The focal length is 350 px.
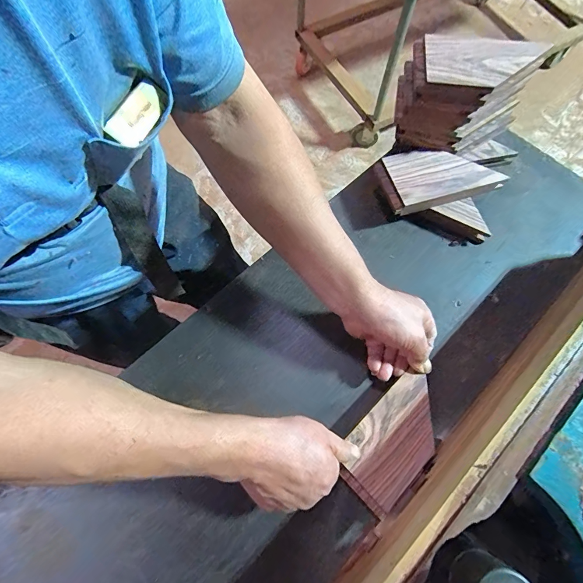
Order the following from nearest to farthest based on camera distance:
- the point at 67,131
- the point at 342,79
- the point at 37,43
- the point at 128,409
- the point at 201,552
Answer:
the point at 37,43, the point at 67,131, the point at 128,409, the point at 201,552, the point at 342,79

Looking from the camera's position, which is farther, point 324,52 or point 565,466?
point 324,52

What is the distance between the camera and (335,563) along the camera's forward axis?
35.0cm

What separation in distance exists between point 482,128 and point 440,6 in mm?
2232

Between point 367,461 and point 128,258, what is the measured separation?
0.357 m

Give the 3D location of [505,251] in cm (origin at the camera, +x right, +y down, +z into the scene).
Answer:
(29.8, -5.6, 48.5)

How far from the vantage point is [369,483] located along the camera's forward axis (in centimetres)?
36.5

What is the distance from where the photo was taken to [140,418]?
272 millimetres

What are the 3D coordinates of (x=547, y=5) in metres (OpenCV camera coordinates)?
(1.217, -1.358, 1.659)

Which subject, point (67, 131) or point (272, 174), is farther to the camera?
point (272, 174)

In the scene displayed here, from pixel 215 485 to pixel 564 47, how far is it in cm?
221.9

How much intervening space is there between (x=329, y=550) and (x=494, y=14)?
8.439 ft

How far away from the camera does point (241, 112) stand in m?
0.309

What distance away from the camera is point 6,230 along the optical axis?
0.230 metres

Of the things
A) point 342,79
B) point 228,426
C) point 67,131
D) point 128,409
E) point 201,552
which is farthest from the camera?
point 342,79

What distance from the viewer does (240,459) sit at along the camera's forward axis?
295mm

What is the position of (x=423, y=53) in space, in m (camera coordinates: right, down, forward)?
(0.156, -0.282, 0.413)

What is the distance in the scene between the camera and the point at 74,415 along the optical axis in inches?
9.77

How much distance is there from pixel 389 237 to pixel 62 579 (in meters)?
0.542

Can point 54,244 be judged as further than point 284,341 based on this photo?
No

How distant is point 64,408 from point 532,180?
25.48 inches

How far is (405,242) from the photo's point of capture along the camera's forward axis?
0.487 metres

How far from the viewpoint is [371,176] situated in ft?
1.589
